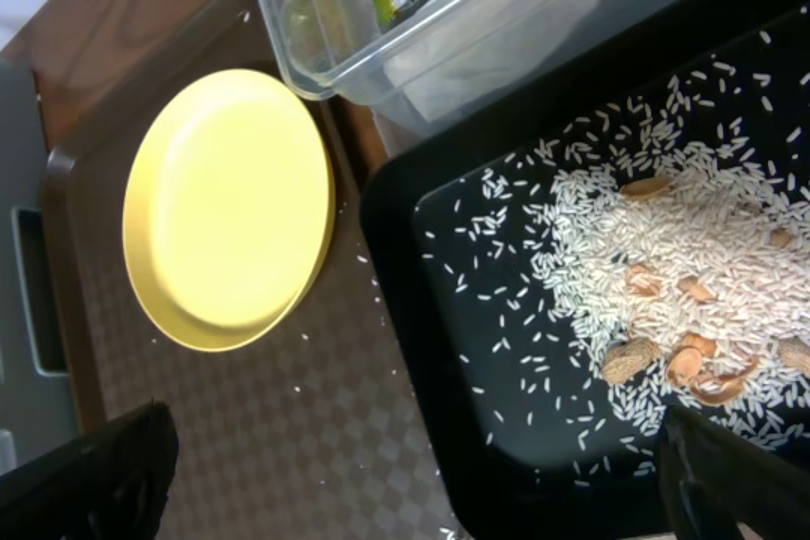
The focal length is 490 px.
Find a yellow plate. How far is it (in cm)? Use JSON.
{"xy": [228, 203], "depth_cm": 33.2}
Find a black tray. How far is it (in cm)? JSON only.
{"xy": [519, 500], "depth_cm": 23.8}
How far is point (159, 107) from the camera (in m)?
0.375
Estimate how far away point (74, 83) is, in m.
0.438
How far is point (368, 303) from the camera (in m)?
0.282
